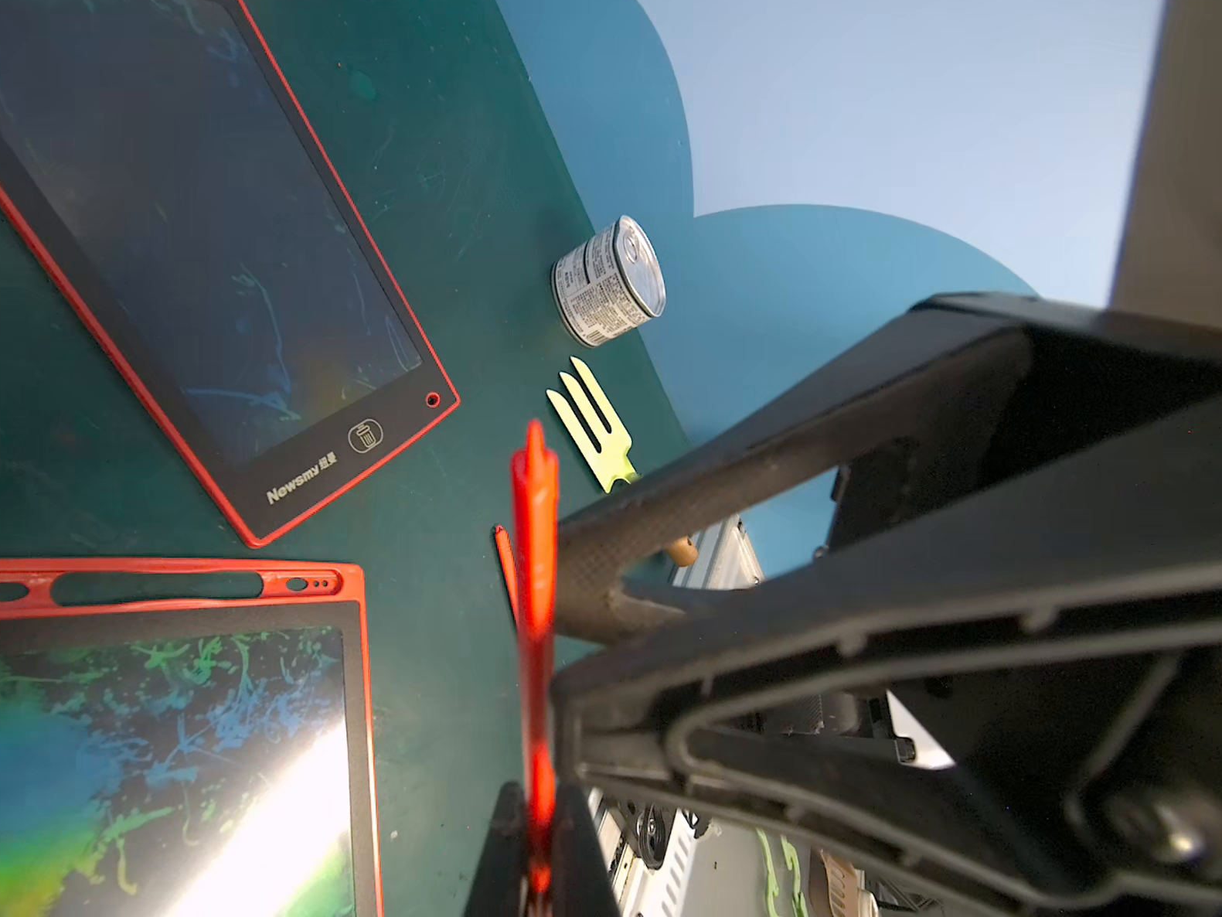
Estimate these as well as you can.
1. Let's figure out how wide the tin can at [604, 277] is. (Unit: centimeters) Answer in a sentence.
It measures about 8.6 cm.
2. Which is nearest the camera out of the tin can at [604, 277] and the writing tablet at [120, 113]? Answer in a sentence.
That's the writing tablet.
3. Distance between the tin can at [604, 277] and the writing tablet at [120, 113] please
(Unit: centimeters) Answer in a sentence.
They're about 27.4 cm apart.
